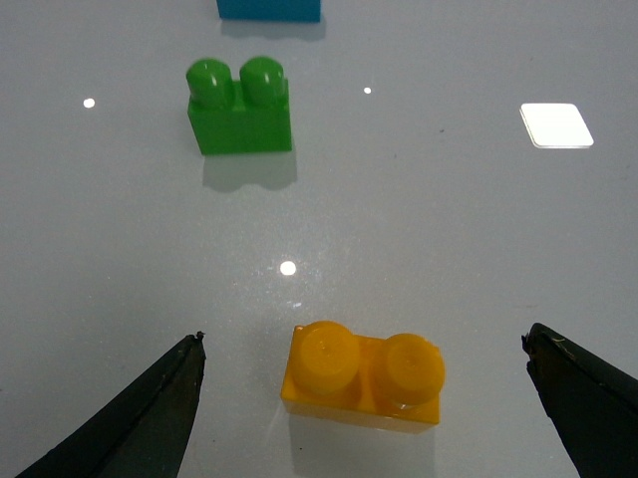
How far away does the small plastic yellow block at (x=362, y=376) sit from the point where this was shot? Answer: 0.156 m.
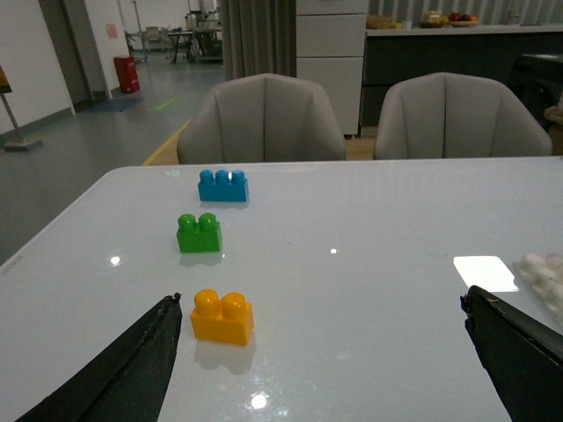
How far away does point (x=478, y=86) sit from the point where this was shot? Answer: 1.004 m.
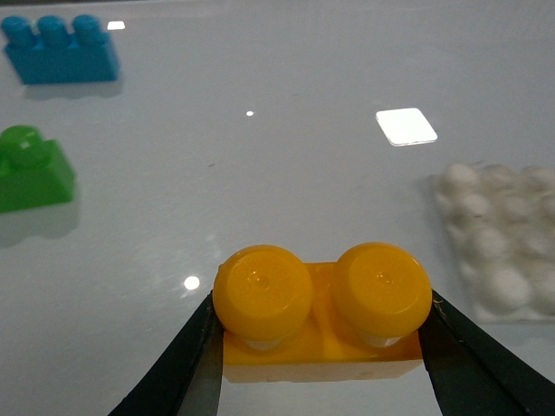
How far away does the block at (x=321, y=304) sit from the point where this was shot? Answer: 0.097 m.
